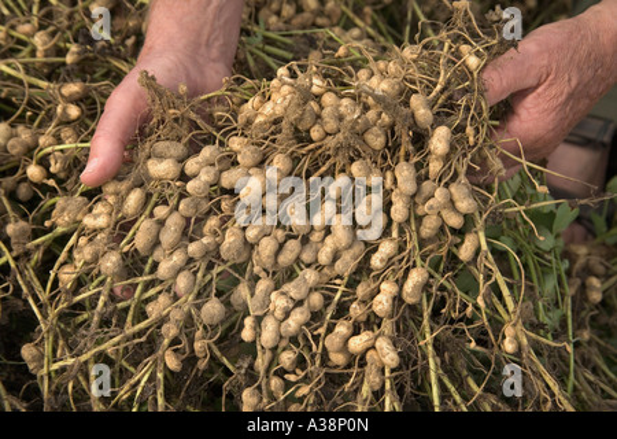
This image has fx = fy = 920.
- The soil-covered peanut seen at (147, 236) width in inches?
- It measures about 0.6 in.
